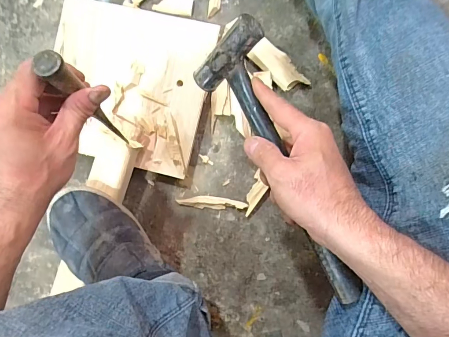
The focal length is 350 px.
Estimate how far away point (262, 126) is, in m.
0.33
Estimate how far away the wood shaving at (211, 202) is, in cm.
52.1
